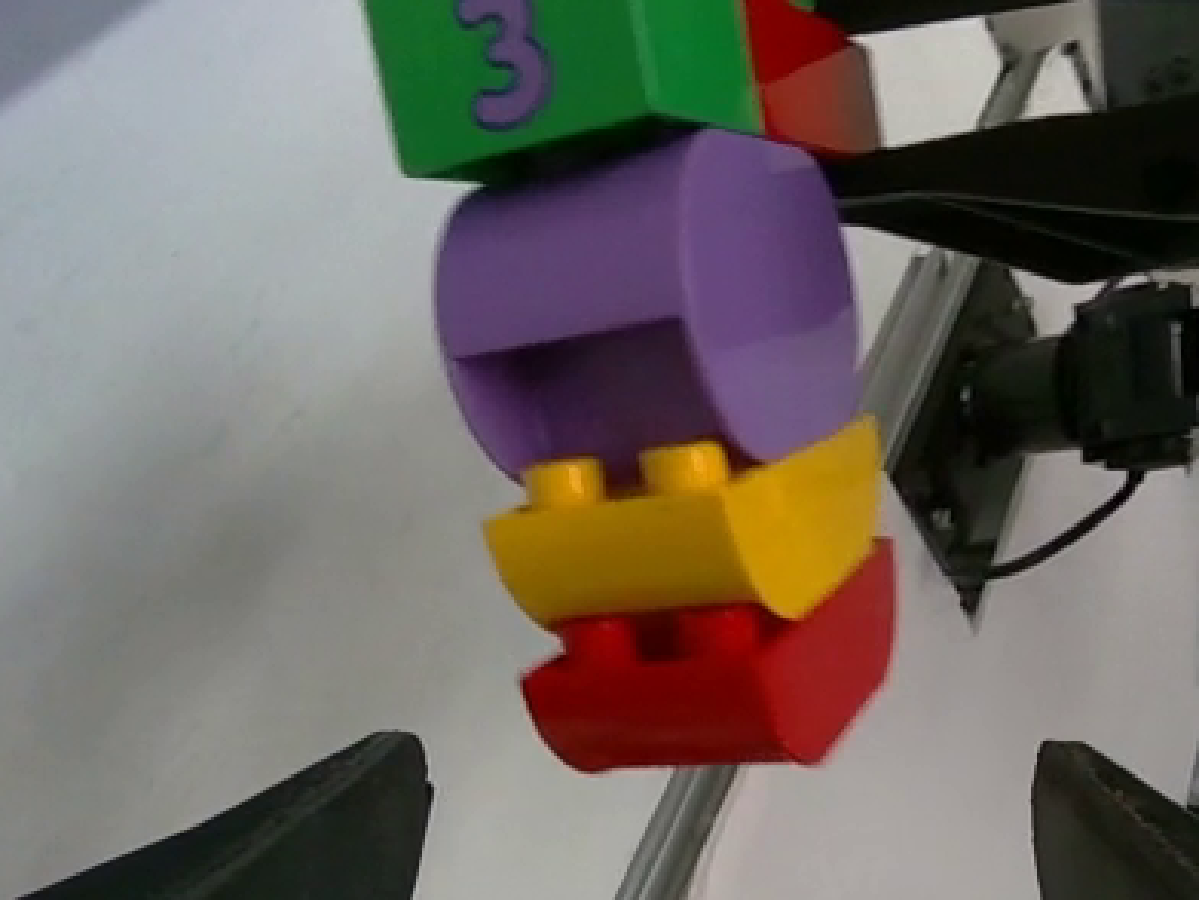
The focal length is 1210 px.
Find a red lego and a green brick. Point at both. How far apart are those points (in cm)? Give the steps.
Red lego: pixel (705, 687), depth ≈ 14.0 cm
Green brick: pixel (637, 13), depth ≈ 12.2 cm
Gap across the image ≈ 7.0 cm
Depth gap = 14.0 − 12.2 = 1.8 cm
Distance = √(gap across the image² + depth gap²) = √(7.0² + 1.8²) = 7.2 cm
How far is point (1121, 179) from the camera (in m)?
0.17
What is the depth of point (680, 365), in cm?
13.2
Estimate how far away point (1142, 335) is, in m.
0.56
